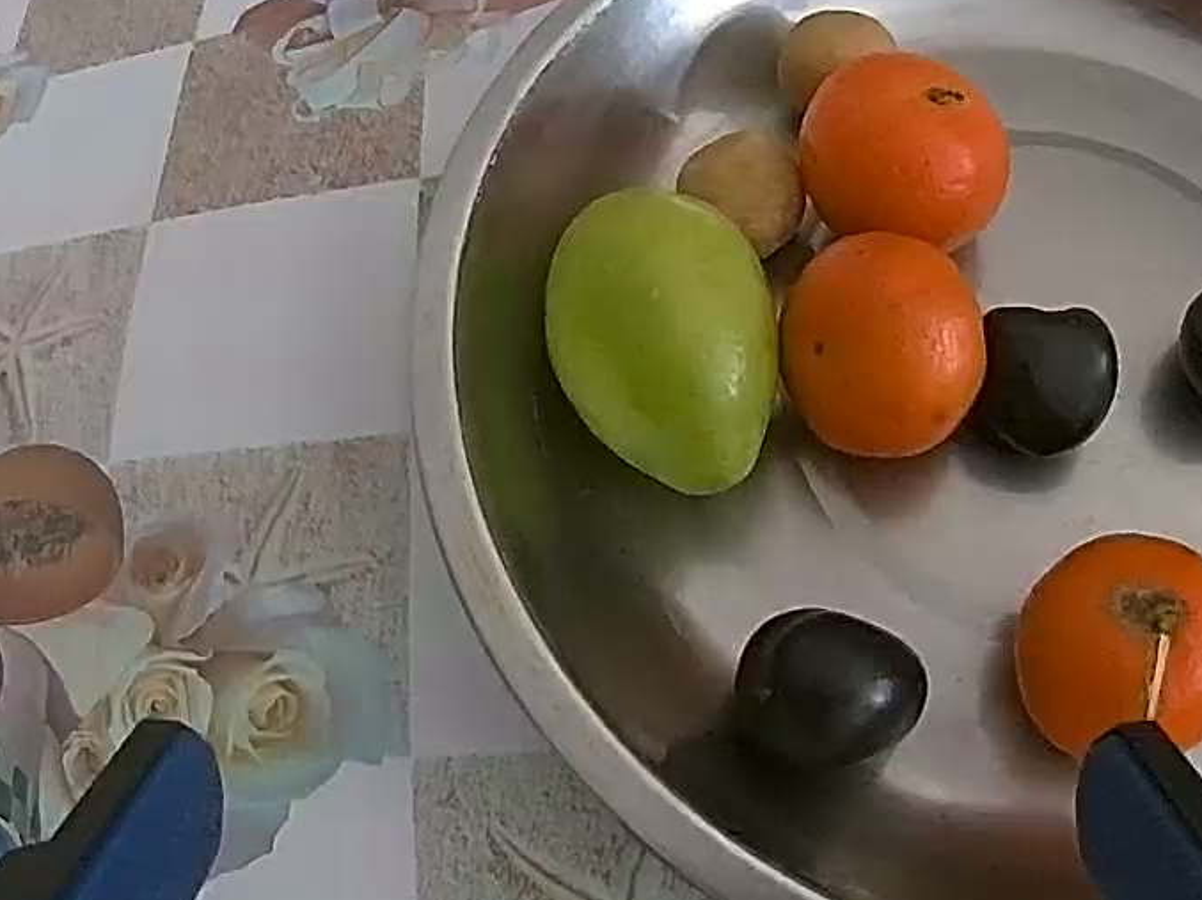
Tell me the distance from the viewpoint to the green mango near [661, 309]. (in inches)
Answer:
6.7
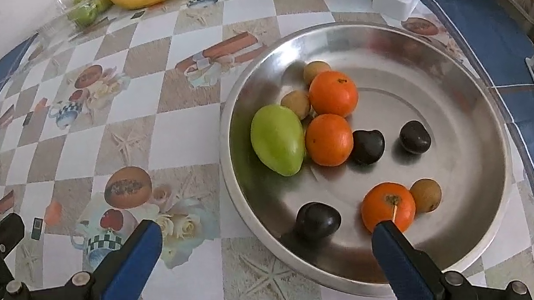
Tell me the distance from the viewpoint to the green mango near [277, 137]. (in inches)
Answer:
7.1
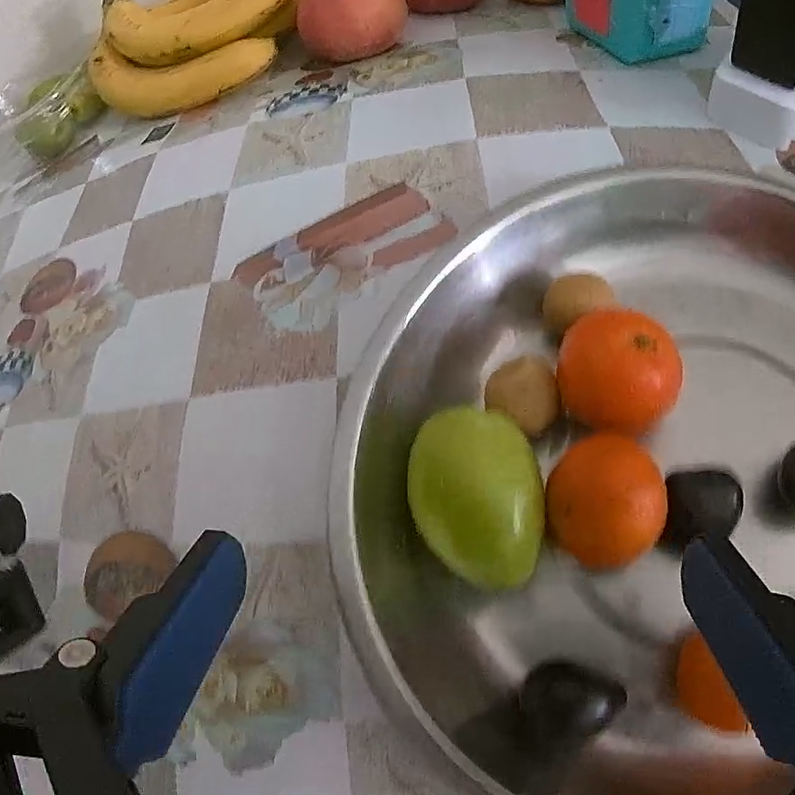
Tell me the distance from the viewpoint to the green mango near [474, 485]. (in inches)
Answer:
5.7
